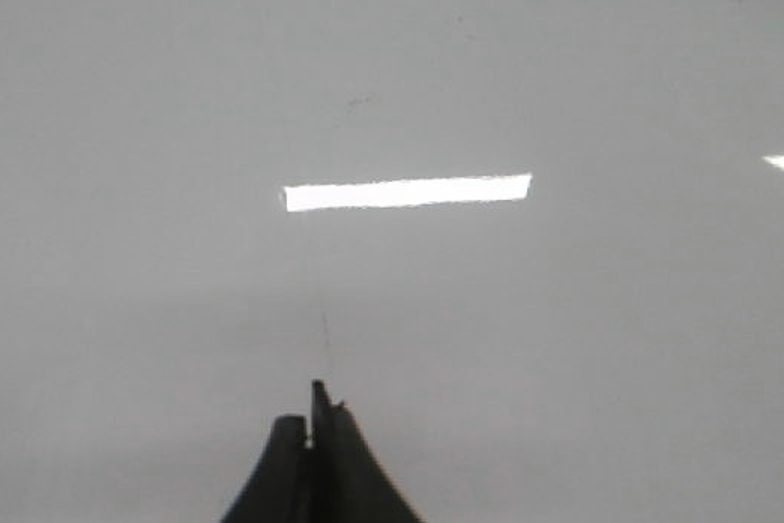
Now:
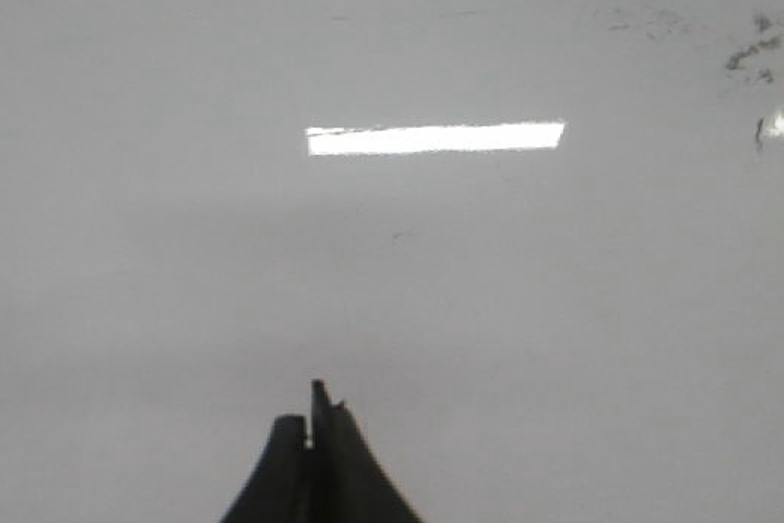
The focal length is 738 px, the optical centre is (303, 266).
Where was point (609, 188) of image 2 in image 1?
[581, 40]
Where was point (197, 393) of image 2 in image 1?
[135, 285]
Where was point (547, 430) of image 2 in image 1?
[527, 306]
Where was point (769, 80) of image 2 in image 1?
out of view
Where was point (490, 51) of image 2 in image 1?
out of view
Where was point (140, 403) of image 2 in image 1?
[70, 300]
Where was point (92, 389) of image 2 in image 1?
[16, 288]
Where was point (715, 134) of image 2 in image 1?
out of view
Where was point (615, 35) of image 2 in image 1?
out of view
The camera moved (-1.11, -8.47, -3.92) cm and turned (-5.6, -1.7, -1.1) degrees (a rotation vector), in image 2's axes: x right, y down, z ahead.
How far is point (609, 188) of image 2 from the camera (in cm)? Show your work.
Match in image 1: (581, 40)
Lens distortion: small
With the camera's turn undone = (581, 40) rotated by (5.6, 1.7, 1.1) degrees = (622, -39)
Disparity in y = -39 - 188 = -227 px
Pixels from centre = -39 - 266 = -305 px
Depth = (focal length * move down - pixels from centre * move ahead) / disparity = (738 * (-8.47) - (-305) * (-3.92)) / (-227) = (-6250.86 - 1195.6) / (-227) = -7446.46 / (-227) = 32.8 cm
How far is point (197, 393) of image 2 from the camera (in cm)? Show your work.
Match in image 1: (135, 285)
Lens distortion: small
With the camera's turn undone = (135, 285) rotated by (5.6, 1.7, 1.1) degrees = (158, 210)
Disparity in y = 210 - 393 = -183 px
Pixels from centre = 210 - 266 = -56 px
Depth = (focal length * move down - pixels from centre * move ahead) / disparity = (738 * (-8.47) - (-56) * (-3.92)) / (-183) = (-6250.86 - 219.52) / (-183) = -6470.38 / (-183) = 35.4 cm
